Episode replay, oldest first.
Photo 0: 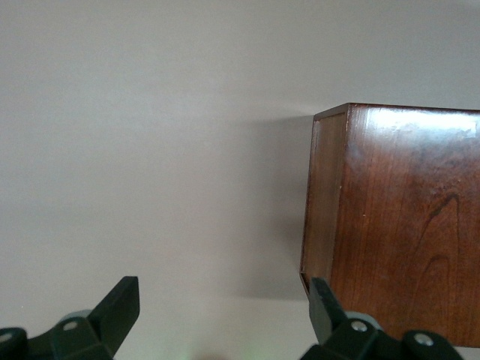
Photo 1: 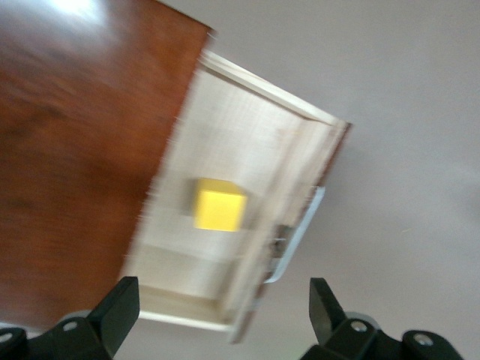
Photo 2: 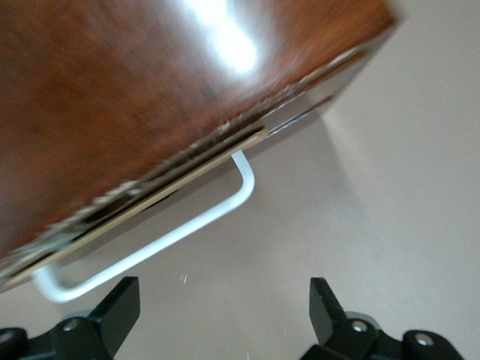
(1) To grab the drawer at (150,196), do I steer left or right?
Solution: left
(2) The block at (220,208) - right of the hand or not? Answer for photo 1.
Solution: no
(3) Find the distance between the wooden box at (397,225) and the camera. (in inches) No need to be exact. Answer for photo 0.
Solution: 16 inches
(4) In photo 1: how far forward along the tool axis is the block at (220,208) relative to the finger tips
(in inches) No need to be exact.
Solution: 7 inches
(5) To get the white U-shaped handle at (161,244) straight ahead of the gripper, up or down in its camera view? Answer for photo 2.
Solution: up
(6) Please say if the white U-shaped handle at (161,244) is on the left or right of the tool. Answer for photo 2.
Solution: left
